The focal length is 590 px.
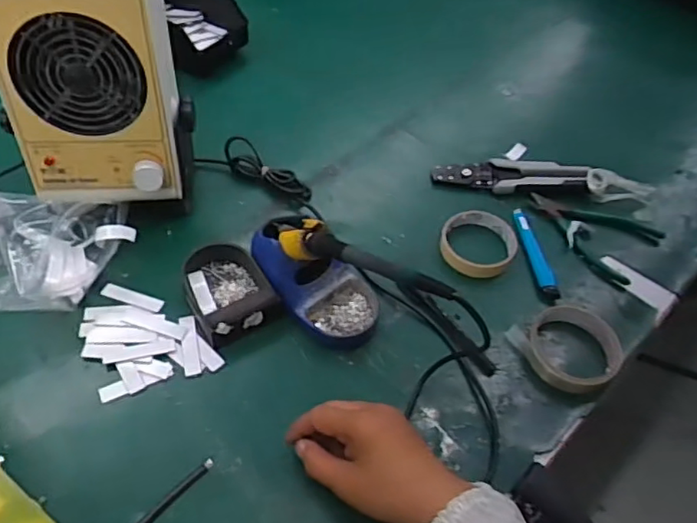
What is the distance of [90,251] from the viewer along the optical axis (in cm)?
60.8

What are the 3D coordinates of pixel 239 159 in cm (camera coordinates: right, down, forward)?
(-12.7, -11.8, 69.0)

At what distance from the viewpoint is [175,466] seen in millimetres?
500

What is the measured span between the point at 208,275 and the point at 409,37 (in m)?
0.550

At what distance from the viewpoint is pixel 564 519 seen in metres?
0.466

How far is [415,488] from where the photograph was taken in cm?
43.7

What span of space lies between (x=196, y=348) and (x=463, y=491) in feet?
0.886

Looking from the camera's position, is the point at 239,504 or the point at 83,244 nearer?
the point at 239,504

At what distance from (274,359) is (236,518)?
142mm

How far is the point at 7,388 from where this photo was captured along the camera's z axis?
0.525m

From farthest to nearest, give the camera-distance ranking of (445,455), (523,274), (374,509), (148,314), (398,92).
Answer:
(398,92)
(523,274)
(148,314)
(445,455)
(374,509)

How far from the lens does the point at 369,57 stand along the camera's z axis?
0.912 metres

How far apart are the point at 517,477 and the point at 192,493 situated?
0.871 feet

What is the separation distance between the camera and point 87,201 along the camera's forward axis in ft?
1.945

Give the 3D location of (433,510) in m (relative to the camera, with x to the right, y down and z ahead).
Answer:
(0.062, 0.182, 0.434)

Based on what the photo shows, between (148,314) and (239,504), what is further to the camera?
(148,314)

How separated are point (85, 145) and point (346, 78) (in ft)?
1.385

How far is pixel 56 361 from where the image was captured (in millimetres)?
544

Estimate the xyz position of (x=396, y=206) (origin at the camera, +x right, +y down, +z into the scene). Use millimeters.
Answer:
(55, -63, 682)

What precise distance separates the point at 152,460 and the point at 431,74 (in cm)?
65.2

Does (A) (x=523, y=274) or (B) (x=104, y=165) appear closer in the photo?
(B) (x=104, y=165)

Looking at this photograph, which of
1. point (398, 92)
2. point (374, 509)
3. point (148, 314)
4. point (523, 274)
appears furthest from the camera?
point (398, 92)

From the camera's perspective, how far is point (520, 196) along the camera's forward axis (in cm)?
70.3
